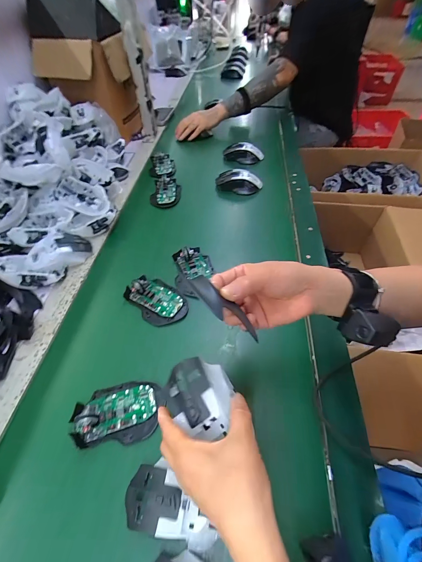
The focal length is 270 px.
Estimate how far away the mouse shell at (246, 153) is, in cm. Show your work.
Opposite edges: (223, 151), (264, 157)
True size ≈ 11.7 cm
Apparent size = √((264 - 223)² + (157 - 151)²) = 41 px
Depth = focal length · true size / apparent size = 270 · 11.7 / 41 = 77.0 cm
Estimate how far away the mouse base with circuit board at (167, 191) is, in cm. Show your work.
Opposite edges: (150, 196), (180, 196)
True size ≈ 7.7 cm
Apparent size = 180 - 150 = 30 px
Depth = focal length · true size / apparent size = 270 · 7.7 / 30 = 69.3 cm
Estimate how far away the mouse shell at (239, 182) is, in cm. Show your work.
Opposite edges: (215, 178), (262, 187)
True size ≈ 11.7 cm
Apparent size = √((262 - 215)² + (187 - 178)²) = 48 px
Depth = focal length · true size / apparent size = 270 · 11.7 / 48 = 65.8 cm
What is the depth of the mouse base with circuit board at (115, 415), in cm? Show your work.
Opposite edges: (69, 419), (157, 411)
True size ≈ 11.2 cm
Apparent size = √((157 - 69)² + (419 - 411)²) = 88 px
Depth = focal length · true size / apparent size = 270 · 11.2 / 88 = 34.4 cm
